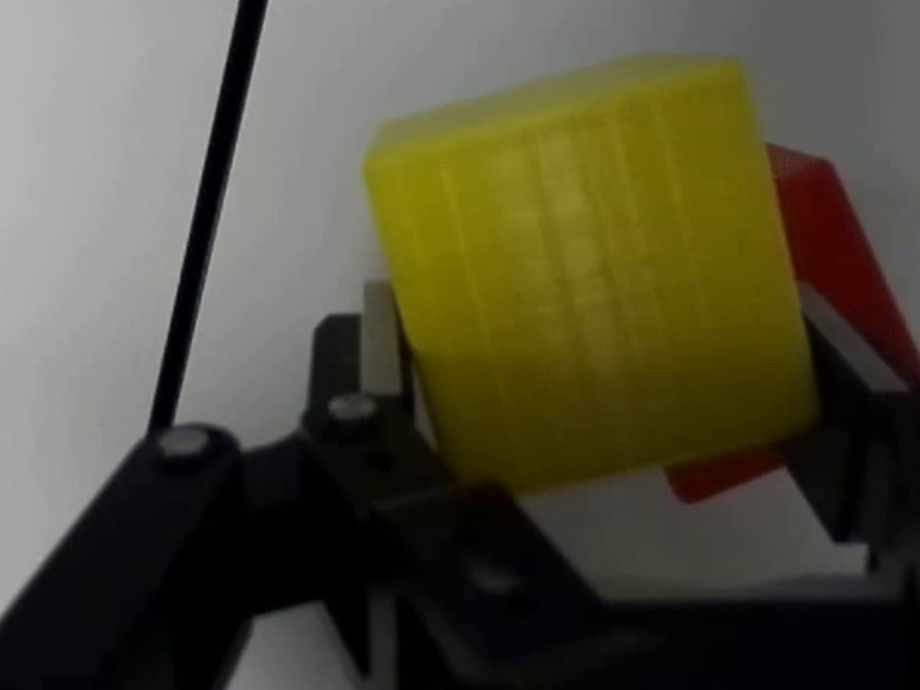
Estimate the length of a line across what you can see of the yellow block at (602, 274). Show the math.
True size ≈ 5.2 cm
Edges: (404, 323), (781, 230)
Size in the image = √((781 − 404)² + (323 − 230)²) = 388 px
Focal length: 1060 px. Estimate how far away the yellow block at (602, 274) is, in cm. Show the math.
Distance = focal length × true size / size in the image = 1060 × 5.2 / 388 = 14.2 cm
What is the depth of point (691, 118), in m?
0.140
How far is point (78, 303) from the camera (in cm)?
30.8
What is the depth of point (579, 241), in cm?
14.2
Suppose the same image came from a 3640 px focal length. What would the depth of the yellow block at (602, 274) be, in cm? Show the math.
Distance = focal length × true size / size in the image = 3640 × 5.2 / 388 = 48.8 cm
